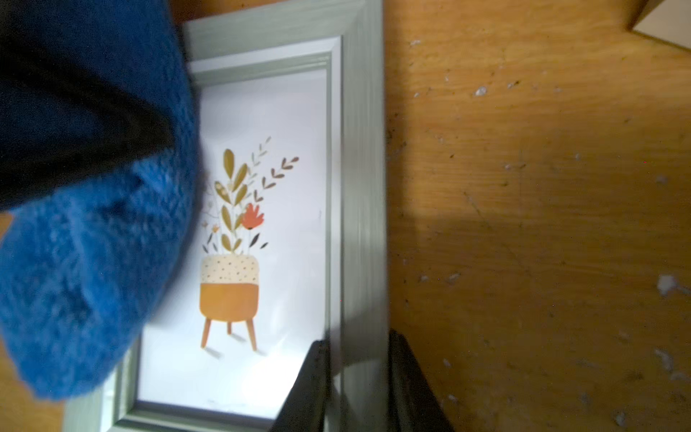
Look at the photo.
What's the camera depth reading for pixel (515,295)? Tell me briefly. Approximately 9.1 centimetres.
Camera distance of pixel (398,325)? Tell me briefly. Somewhere near 9.7 centimetres.
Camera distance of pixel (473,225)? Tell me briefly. Close to 9.7 centimetres.
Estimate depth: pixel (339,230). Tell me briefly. It's about 9.4 centimetres away.
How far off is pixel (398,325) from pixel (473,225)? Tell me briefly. I'd say 4.8 centimetres.
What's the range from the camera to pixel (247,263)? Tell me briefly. Roughly 10.6 centimetres.
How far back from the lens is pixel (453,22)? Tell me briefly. That's 10.6 centimetres.
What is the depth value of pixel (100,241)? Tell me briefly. About 8.4 centimetres.
